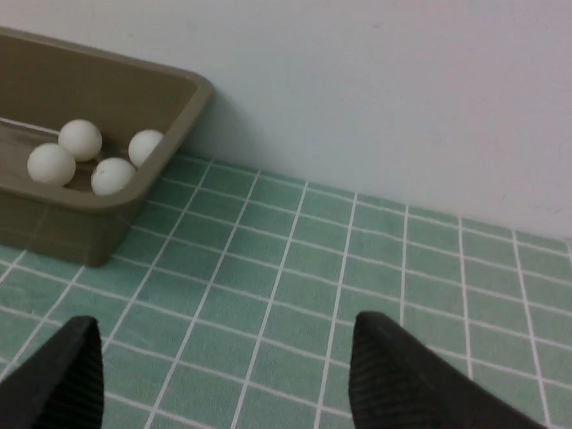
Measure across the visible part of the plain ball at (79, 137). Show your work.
Real span ≈ 4.0 cm
Edge pixels: (65, 124), (97, 154)
Apparent span = √((97 - 65)² + (154 - 124)²) = 44 px
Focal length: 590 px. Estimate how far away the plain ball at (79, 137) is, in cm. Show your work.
Depth = focal length × real span / apparent span = 590 × 4.0 / 44 = 53.6 cm
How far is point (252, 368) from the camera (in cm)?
39.5
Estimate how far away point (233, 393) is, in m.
0.378
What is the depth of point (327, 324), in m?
0.435
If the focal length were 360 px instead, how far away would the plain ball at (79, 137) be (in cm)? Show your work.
Depth = focal length × real span / apparent span = 360 × 4.0 / 44 = 32.7 cm
